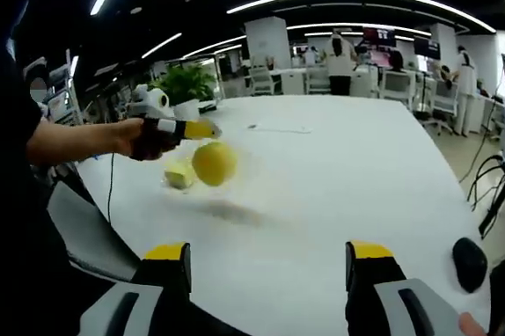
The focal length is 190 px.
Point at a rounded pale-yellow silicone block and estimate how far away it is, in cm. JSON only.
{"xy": [214, 162], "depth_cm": 29.8}
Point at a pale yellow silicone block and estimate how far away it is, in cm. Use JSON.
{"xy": [179, 172], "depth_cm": 42.0}
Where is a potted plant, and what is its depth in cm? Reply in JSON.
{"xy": [184, 84], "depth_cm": 80.6}
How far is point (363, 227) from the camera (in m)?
0.261
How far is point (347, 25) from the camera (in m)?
4.354
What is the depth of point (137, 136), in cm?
28.2
